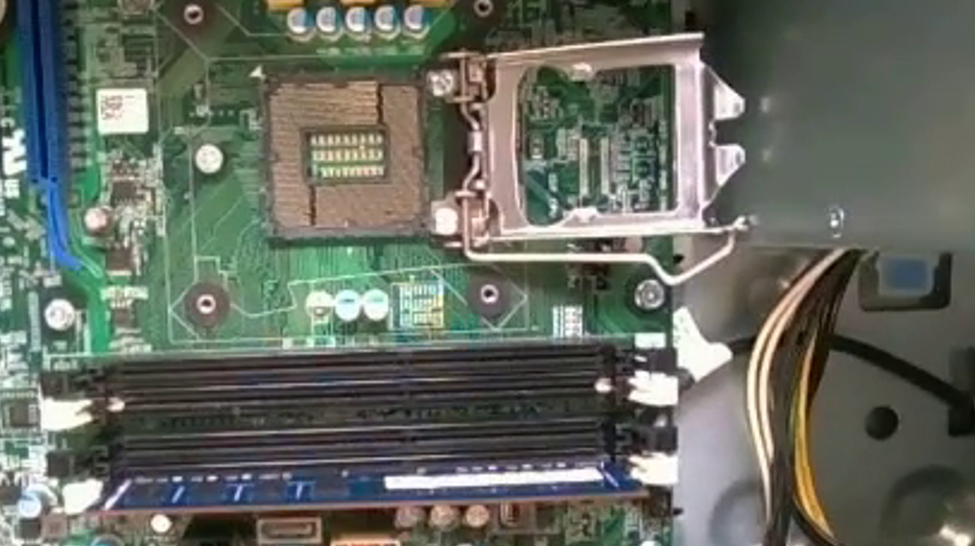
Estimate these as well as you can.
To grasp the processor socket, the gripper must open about four centimetres.
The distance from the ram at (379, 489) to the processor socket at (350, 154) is nine centimetres.
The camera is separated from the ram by twenty-four centimetres.
